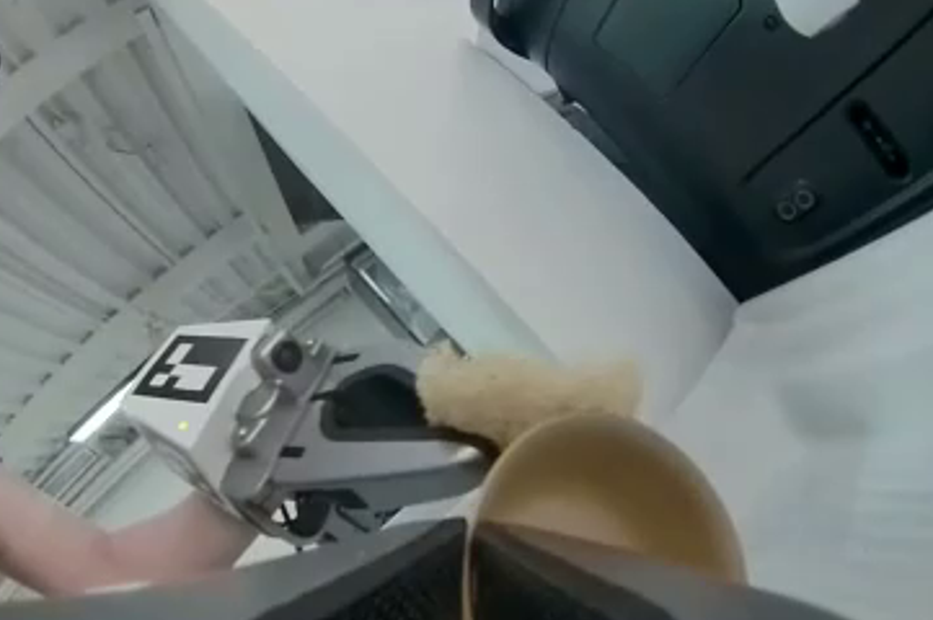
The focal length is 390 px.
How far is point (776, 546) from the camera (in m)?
0.188
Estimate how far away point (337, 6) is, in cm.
43.9
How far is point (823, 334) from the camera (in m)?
0.260
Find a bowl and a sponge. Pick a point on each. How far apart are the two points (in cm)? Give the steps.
Bowl: at (618, 494), depth ≈ 14.1 cm
Sponge: at (523, 383), depth ≈ 12.7 cm
Offset across the image ≈ 6.1 cm
Depth offset = 14.1 - 12.7 = 1.4 cm
Total distance = √(offset across the image² + depth offset²) = √(6.1² + 1.4²) = 6.3 cm
